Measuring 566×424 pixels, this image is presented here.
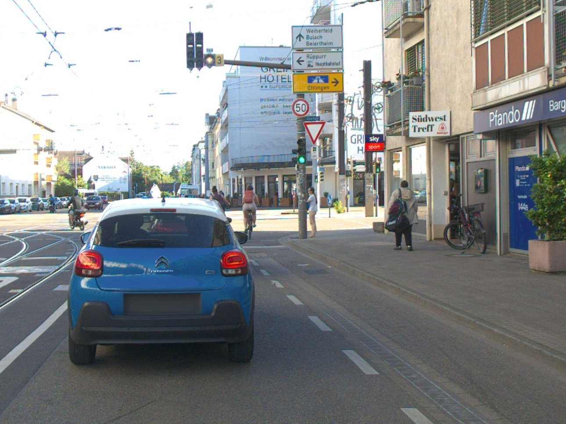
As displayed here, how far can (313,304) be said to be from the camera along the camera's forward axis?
33.5 feet

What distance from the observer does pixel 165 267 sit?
6.07 m

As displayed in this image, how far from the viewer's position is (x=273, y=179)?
237 feet

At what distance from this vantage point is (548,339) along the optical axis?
23.4 ft

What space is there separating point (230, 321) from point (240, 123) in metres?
68.5

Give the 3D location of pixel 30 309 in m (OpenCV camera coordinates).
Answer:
(-3.37, 1.25, 9.32)

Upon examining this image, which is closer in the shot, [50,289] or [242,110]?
[50,289]

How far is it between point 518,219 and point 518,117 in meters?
2.33

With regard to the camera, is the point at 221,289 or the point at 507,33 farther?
the point at 507,33

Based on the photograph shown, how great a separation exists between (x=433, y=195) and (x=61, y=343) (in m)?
13.7

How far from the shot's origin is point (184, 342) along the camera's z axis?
6.03 m

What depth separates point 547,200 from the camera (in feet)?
38.5

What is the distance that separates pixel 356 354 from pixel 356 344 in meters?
0.47

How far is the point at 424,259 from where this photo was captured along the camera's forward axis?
1459cm

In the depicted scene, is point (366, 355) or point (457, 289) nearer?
point (366, 355)

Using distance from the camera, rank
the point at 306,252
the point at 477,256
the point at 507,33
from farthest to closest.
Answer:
the point at 306,252 → the point at 477,256 → the point at 507,33

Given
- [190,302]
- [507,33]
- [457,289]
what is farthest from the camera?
[507,33]

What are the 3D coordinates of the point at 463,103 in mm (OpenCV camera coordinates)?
(4277, -2449, 17068)

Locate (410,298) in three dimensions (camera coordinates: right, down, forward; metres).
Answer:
(1.85, 1.20, 10.51)

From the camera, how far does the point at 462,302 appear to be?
934 cm

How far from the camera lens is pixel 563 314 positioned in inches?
324

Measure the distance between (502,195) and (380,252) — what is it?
3037 millimetres

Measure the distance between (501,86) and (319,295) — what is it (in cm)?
557
